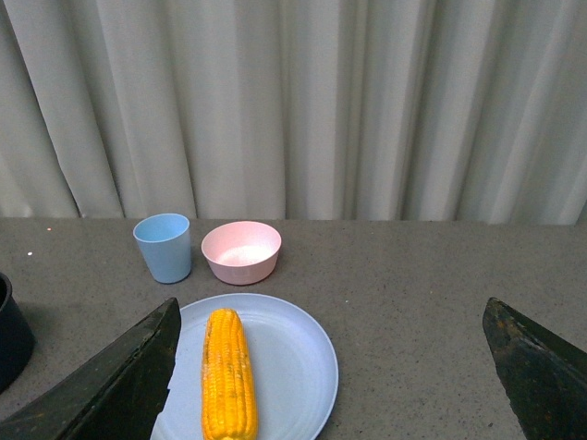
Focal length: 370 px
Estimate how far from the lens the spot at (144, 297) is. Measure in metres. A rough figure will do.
It's about 0.52 metres away.

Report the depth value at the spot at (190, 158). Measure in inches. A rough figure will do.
27 inches, roughly.

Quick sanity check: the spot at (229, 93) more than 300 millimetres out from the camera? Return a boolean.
true

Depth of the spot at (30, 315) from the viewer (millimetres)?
Depth: 491 millimetres.

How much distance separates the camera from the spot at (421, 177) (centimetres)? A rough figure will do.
That's 69 centimetres.

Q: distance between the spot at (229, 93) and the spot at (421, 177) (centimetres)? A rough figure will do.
Straight line: 38 centimetres.

